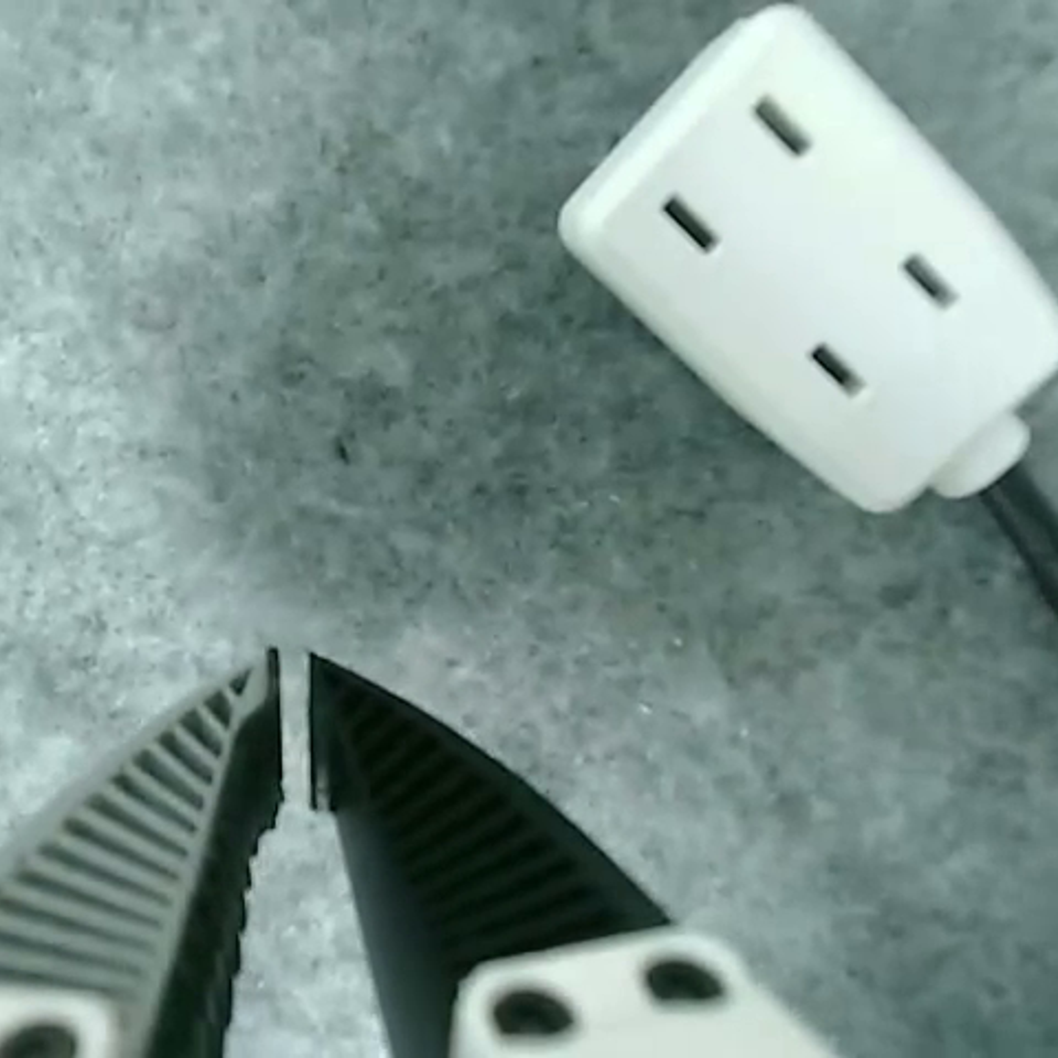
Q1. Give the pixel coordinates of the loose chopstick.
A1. no loose chopstick in this image

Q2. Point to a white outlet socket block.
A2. (825,254)

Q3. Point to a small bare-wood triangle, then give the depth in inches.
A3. not in this picture

